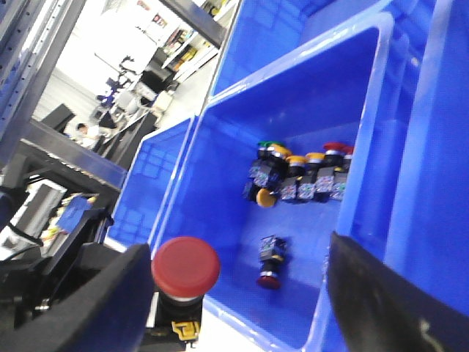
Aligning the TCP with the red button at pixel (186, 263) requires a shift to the left.
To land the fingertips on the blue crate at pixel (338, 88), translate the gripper 13.4cm to the right, 0.1cm up and 38.7cm forward.
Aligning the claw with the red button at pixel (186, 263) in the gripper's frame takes 3.0cm to the left and 5.4cm down.
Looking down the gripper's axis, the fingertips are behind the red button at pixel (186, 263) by 7.8cm.
